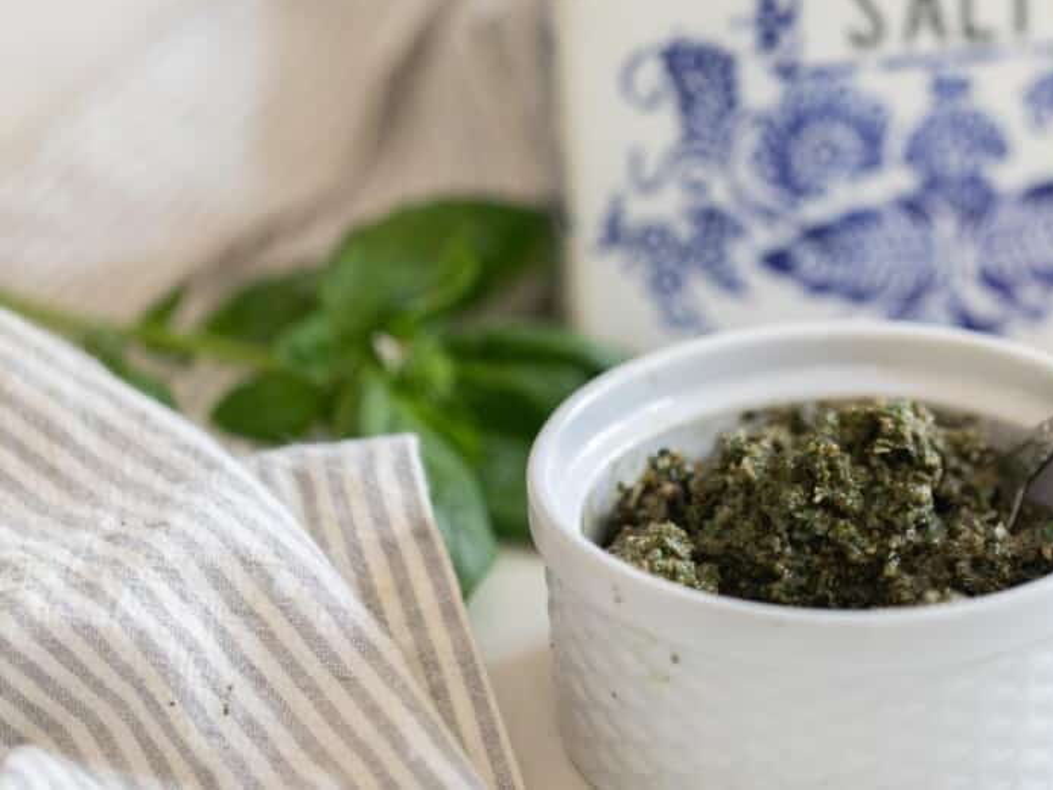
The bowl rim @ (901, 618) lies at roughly 47.9 centimetres from the camera.
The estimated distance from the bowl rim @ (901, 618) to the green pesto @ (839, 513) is 3.5 centimetres.
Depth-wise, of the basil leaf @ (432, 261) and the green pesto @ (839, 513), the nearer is the green pesto.
